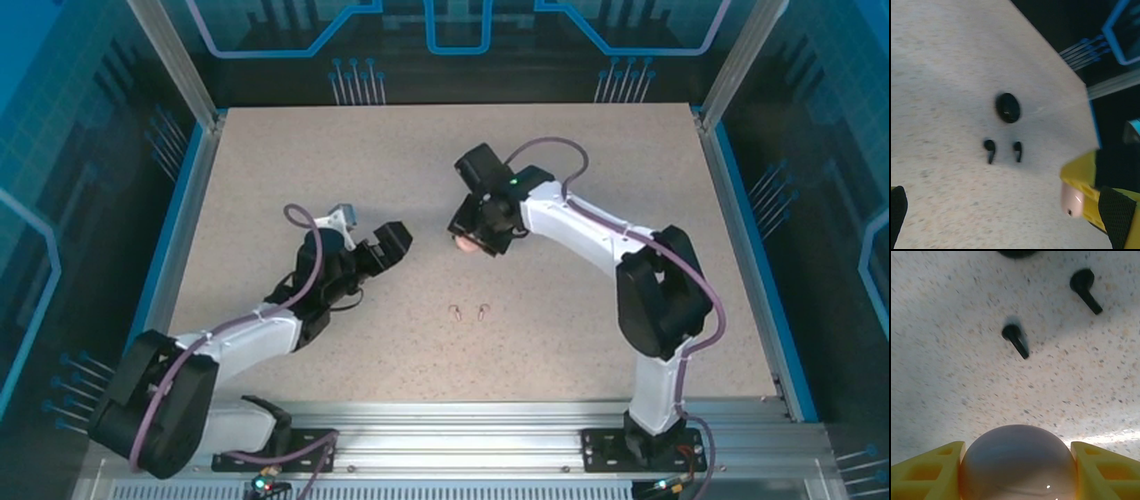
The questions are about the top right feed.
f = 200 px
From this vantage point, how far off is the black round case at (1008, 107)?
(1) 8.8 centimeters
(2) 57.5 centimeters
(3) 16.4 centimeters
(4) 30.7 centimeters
(4)
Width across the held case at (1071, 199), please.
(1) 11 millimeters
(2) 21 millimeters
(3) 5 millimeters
(2)
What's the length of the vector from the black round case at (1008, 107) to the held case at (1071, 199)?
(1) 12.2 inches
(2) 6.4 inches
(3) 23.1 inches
(2)
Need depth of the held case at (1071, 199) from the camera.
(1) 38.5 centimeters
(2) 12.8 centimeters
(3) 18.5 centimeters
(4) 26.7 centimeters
(3)
